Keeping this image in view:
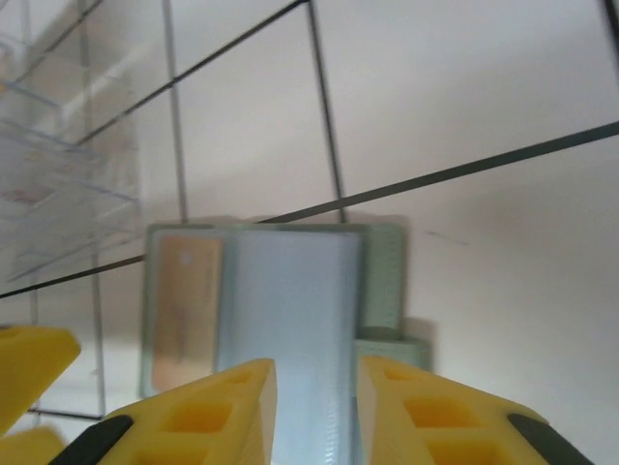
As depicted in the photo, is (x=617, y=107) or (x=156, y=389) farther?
(x=156, y=389)

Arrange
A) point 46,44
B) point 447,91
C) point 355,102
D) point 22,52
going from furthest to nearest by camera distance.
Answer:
1. point 22,52
2. point 46,44
3. point 355,102
4. point 447,91

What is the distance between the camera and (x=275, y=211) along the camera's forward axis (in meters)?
0.181

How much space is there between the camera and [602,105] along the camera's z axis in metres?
0.113

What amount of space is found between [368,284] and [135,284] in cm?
15.8

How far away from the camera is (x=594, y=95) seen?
0.115 m

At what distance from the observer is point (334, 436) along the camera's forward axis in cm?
15.2

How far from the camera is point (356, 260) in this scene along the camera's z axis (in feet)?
0.499

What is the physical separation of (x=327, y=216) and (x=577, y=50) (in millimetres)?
102

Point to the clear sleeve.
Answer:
[290,320]

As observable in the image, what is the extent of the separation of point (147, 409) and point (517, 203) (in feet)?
0.394

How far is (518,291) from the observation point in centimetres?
12.3

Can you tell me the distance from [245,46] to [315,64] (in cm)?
4.8

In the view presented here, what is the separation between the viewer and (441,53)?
14.1 cm

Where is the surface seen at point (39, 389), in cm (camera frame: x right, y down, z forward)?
(-13.3, 7.6, 18.7)

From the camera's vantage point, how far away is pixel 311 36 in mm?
174

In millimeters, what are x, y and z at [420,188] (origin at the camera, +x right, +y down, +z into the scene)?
(42, -18, 143)

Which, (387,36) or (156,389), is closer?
(387,36)
